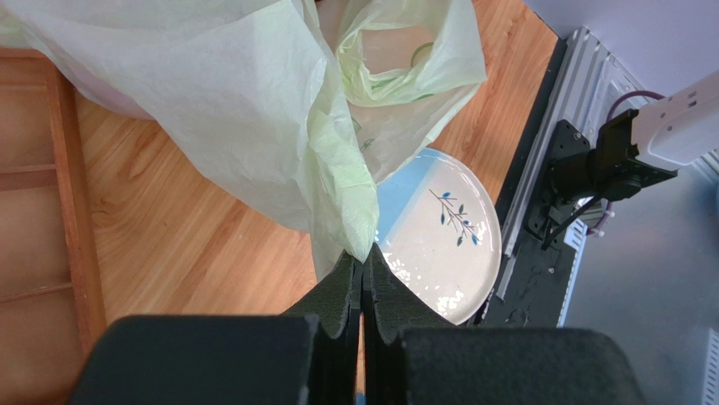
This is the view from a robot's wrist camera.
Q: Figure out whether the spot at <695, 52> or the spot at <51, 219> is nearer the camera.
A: the spot at <51, 219>
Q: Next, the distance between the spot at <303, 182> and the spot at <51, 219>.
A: about 0.266 metres
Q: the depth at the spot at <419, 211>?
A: about 0.421 metres
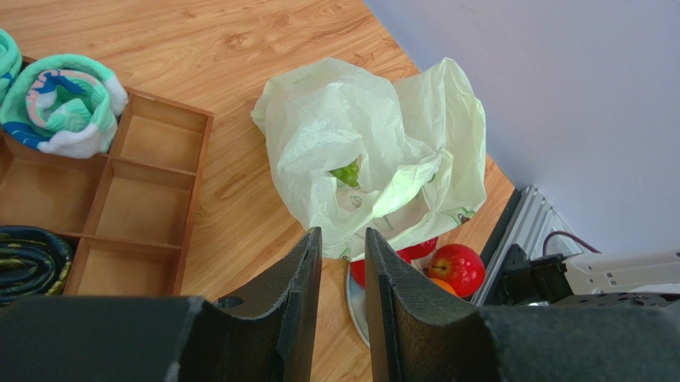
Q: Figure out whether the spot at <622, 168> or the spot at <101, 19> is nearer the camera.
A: the spot at <101, 19>
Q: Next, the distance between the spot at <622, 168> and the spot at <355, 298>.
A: about 0.632 metres
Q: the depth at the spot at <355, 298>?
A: about 0.471 metres
